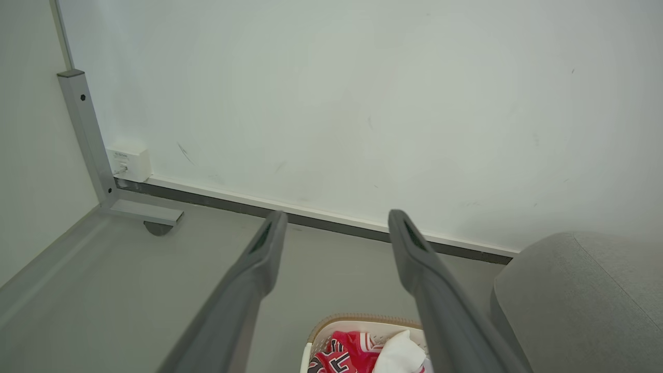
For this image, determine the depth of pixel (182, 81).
59.2cm.
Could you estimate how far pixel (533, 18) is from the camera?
49.3cm.
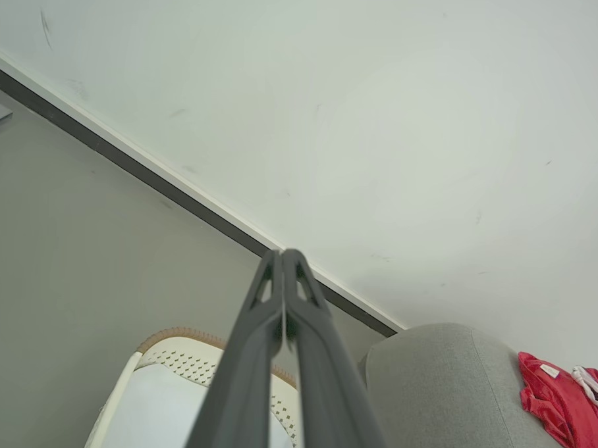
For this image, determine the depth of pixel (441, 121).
61.5cm.
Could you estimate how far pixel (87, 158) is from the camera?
64.6cm.
